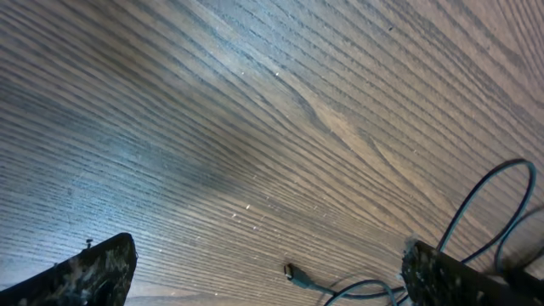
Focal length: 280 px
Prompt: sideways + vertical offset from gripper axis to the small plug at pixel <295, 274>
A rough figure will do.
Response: The gripper should go 2 centimeters right and 12 centimeters down.

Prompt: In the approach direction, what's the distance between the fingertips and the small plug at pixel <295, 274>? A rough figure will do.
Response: I'd say 9 centimeters.

